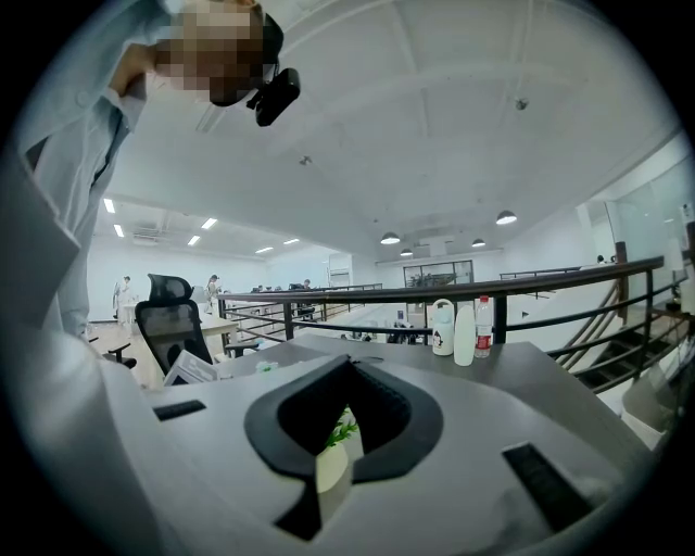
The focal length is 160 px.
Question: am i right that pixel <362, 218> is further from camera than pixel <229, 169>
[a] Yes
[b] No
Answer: a

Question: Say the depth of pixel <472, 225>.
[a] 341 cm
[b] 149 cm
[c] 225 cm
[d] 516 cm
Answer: d

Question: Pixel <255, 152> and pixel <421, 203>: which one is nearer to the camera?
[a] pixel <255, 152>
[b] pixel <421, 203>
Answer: a

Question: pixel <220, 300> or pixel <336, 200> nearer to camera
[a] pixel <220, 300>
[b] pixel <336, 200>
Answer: a

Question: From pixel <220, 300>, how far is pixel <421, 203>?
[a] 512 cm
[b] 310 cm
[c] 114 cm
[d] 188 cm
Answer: a

